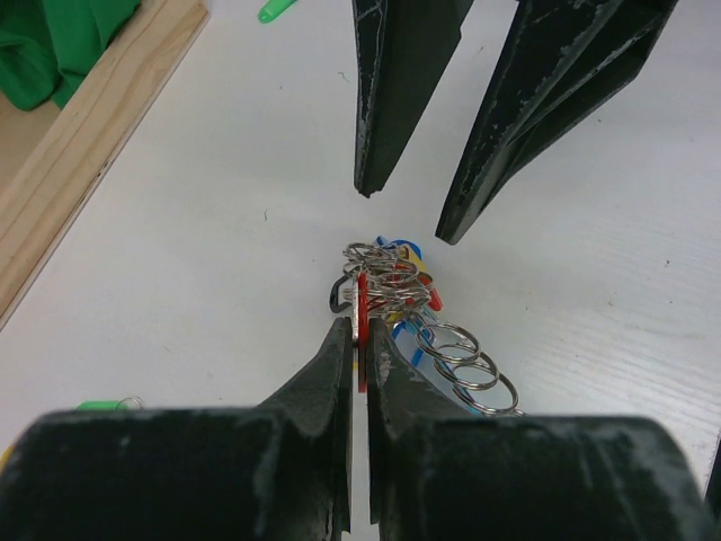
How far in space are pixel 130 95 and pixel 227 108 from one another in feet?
0.312

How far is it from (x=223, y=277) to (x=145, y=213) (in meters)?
0.108

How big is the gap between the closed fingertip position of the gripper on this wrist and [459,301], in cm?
13.6

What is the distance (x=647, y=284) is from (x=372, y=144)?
0.650 ft

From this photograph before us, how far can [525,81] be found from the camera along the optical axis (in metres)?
0.098

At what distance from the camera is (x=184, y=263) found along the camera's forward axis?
0.342 metres

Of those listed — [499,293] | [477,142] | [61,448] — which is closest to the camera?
[61,448]

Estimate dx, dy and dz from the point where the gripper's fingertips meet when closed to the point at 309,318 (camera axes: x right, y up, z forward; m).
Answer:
(-0.037, -0.014, 0.147)

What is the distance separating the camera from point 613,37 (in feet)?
0.349

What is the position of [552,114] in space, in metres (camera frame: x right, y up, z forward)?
(0.055, 0.046, 0.130)

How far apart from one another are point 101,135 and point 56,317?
0.164 meters

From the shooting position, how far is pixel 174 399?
0.301 metres

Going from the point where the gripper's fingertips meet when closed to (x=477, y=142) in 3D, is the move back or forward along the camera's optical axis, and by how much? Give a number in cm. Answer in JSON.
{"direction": "back", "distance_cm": 3.7}

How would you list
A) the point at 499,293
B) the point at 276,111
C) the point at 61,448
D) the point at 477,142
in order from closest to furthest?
the point at 61,448 < the point at 477,142 < the point at 499,293 < the point at 276,111

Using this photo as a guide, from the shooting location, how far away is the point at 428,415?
0.073 m

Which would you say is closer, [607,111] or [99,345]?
[607,111]

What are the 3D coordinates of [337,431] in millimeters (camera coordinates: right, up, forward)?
(-6, -32, 86)

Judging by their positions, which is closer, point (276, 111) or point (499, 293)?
point (499, 293)

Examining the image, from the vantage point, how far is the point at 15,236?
1.169 ft

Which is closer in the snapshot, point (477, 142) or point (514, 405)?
point (477, 142)

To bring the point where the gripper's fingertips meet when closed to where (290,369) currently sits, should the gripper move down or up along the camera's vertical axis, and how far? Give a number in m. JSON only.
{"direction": "down", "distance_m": 0.046}

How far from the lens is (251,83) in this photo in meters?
0.395

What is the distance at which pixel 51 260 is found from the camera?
38.3 cm

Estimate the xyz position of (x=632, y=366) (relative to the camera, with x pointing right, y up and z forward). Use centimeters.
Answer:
(14.2, -5.2, 23.4)

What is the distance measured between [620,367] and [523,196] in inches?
4.63

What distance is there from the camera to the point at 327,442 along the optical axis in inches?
2.59

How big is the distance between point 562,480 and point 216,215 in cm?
35.2
